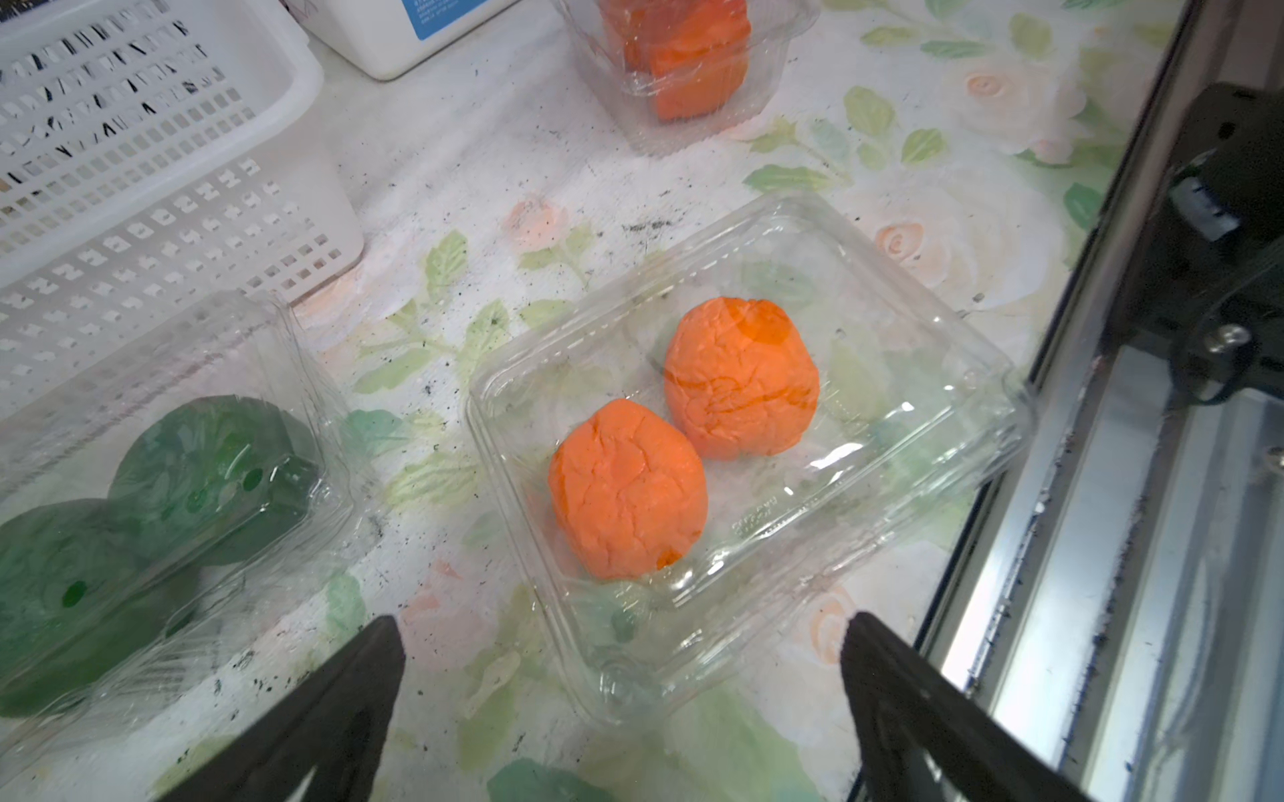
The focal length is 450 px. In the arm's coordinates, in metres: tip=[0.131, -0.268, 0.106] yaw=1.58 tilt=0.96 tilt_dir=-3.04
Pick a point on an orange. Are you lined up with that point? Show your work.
Orange: pixel (626, 472)
Where the gripper would land if it went straight down: (661, 641)
Offset right in the image ≈ -0.009 m
Offset up in the image ≈ 0.054 m
Image right, in the arm's axes = (cos(yaw), sin(yaw)) = (cos(1.58), sin(1.58)) = (-0.009, 1.000)
Image up, in the arm's axes = (-sin(yaw), cos(yaw)) = (-1.000, -0.009)
Move = offset right × image right + offset up × image up = -0.009 × (-0.009, 1.000) + 0.054 × (-1.000, -0.009) = (-0.054, -0.009) m
New position = tip + move = (0.131, -0.268) + (-0.054, -0.009) = (0.077, -0.277) m
Distance to move = √((-0.054)² + (-0.009)²) = 0.055 m
Lined up (within 0.02 m)? 0.055 ≥ 0.02, so no
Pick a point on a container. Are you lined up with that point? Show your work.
Container: pixel (925, 416)
Where the gripper would land if it went straight down: (661, 641)
Offset right in the image ≈ 0.124 m
Offset up in the image ≈ 0.086 m
Image right, in the arm's axes = (cos(yaw), sin(yaw)) = (cos(1.58), sin(1.58)) = (-0.009, 1.000)
Image up, in the arm's axes = (-sin(yaw), cos(yaw)) = (-1.000, -0.009)
Move = offset right × image right + offset up × image up = 0.124 × (-0.009, 1.000) + 0.086 × (-1.000, -0.009) = (-0.087, 0.123) m
New position = tip + move = (0.131, -0.268) + (-0.087, 0.123) = (0.044, -0.145) m
Distance to move = √((-0.087)² + 0.123²) = 0.151 m
Lined up (within 0.02 m)? 0.151 ≥ 0.02, so no
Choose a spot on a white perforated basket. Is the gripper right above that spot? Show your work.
White perforated basket: pixel (171, 193)
Where the gripper would land if it went straight down: (661, 641)
Offset right in the image ≈ -0.191 m
Offset up in the image ≈ 0.156 m
Image right, in the arm's axes = (cos(yaw), sin(yaw)) = (cos(1.58), sin(1.58)) = (-0.009, 1.000)
Image up, in the arm's axes = (-sin(yaw), cos(yaw)) = (-1.000, -0.009)
Move = offset right × image right + offset up × image up = -0.191 × (-0.009, 1.000) + 0.156 × (-1.000, -0.009) = (-0.154, -0.192) m
New position = tip + move = (0.131, -0.268) + (-0.154, -0.192) = (-0.023, -0.460) m
Distance to move = √((-0.154)² + (-0.192)²) = 0.246 m
Lined up (within 0.02 m)? 0.246 ≥ 0.02, so no
